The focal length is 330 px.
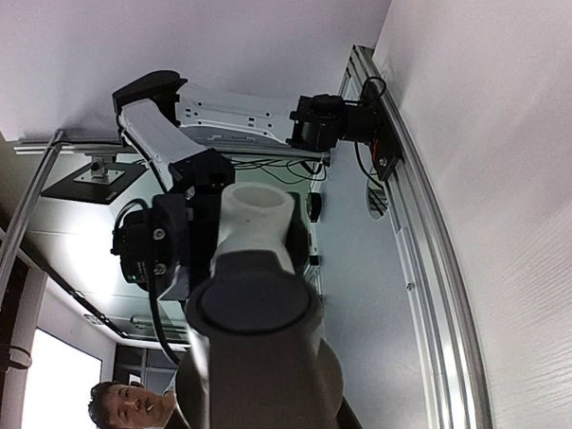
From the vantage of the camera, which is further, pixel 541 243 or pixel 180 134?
pixel 180 134

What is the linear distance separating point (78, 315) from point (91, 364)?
63.2cm

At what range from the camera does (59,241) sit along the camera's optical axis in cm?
200.7

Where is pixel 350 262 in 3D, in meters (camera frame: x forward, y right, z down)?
(0.658, 0.133, 0.099)

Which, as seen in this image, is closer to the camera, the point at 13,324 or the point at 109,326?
the point at 13,324

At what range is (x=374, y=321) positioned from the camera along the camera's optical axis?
1.706 ft

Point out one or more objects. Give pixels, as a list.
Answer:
- white fitting (255, 214)
- dark faucet (255, 337)

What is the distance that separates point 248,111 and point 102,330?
454.4cm

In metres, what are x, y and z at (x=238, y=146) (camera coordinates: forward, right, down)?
(0.792, -0.118, -0.169)

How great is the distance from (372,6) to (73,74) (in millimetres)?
649

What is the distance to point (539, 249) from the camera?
21.7 cm

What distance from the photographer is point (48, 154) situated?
0.66 meters

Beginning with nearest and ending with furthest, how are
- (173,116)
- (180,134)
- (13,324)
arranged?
(180,134) < (173,116) < (13,324)

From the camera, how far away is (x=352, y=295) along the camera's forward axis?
63.5cm

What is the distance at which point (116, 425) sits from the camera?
796 millimetres

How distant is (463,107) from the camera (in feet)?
1.07

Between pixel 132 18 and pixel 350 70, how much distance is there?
0.45m

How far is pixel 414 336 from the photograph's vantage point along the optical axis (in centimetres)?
38.9
